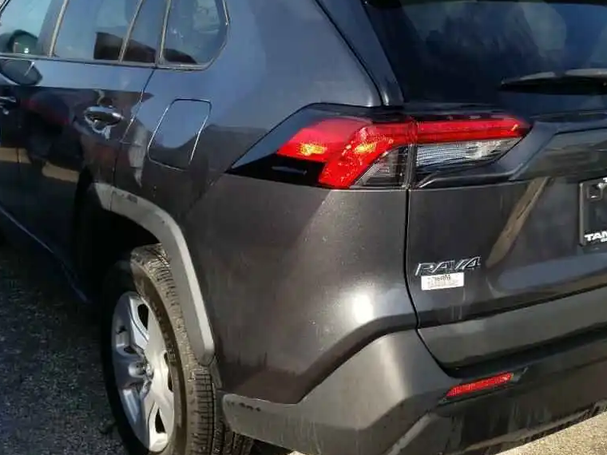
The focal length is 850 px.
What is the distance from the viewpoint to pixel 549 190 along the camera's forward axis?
2.11 meters

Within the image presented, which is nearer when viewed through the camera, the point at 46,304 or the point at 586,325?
the point at 586,325

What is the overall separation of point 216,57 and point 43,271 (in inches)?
72.0

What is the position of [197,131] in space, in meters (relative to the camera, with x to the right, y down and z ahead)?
(-0.29, -0.27, 2.37)

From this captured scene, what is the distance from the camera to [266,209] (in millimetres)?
2122

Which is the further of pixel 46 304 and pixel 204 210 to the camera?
pixel 46 304

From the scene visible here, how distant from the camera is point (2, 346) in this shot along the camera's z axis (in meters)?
4.03

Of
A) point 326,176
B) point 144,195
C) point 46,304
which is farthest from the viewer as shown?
point 46,304

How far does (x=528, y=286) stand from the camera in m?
2.12

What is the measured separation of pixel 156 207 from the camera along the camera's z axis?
8.35 feet

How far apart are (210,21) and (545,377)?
1.40m

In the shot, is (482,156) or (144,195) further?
(144,195)

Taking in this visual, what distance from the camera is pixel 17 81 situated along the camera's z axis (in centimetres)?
376

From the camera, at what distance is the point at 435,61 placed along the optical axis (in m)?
2.10

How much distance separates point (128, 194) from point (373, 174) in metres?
1.04

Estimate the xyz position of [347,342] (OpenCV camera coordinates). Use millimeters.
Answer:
(104, 275, 2017)

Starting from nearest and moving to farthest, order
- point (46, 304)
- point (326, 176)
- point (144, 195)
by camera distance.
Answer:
point (326, 176) → point (144, 195) → point (46, 304)

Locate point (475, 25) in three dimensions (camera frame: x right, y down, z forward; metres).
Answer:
(0.46, -0.54, 2.23)

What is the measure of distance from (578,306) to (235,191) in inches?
38.0

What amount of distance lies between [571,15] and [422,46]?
0.64 m

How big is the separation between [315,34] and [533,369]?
3.34 feet

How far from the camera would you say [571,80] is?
2.24 meters

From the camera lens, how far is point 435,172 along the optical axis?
1961 mm
